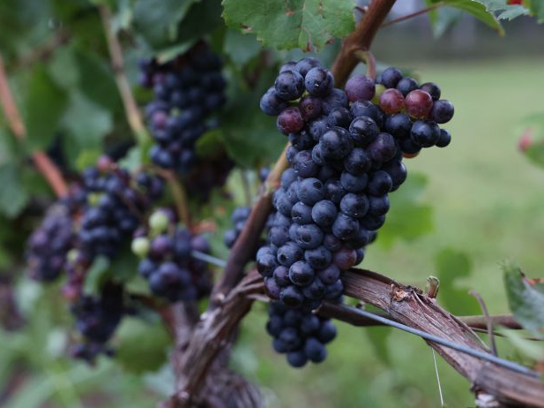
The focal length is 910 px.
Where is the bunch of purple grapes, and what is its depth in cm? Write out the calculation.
Location: (339, 171)
Endpoints: (285, 304), (387, 69)
Size in the image = sqrt((387 - 285)**2 + (304 - 69)**2) = 256 px
True size ~ 12.8 cm
Depth = focal length * true size / size in the image = 910 * 12.8 / 256 = 45.5 cm
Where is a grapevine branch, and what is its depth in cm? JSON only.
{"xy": [7, 91], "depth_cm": 91.8}
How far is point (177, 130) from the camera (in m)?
0.63
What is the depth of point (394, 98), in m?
0.45
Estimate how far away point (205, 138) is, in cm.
62.6
